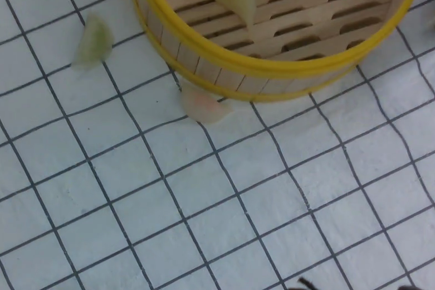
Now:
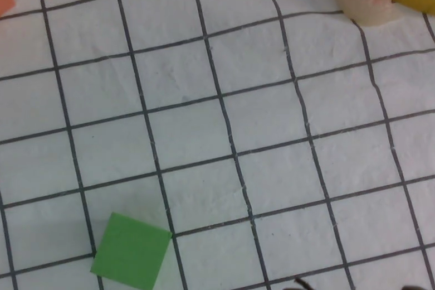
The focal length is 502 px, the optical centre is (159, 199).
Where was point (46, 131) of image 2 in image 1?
out of view
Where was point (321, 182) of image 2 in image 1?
[199, 251]
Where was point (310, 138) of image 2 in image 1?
[184, 219]
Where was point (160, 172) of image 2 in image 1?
[76, 273]
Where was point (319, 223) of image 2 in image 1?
[204, 282]
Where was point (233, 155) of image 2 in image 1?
[129, 246]
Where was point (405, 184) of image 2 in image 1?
[260, 237]
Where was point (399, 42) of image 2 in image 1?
[235, 128]
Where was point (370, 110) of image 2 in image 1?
[224, 188]
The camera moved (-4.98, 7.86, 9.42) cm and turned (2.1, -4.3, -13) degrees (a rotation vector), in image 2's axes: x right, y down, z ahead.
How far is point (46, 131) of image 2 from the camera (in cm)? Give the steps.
Same point in image 1: out of view, so can't triangulate
Estimated depth ≈ 31.5 cm
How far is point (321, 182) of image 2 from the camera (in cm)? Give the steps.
Same point in image 1: (199, 251)
Lens distortion: small
Corrected for the turn = (199, 251) rotated by (-2.1, 4.3, 13) degrees = (222, 282)
Shift in y = 282 - 182 = 100 px
Pixels from centre = 282 - 199 = 83 px
Depth = (focal length · move down - pixels from centre · move ahead) / shift = (502 · 7.86 - 83 · 9.42) / 100 = (3945.72 - 781.86) / 100 = 3163.86 / 100 = 31.6 cm
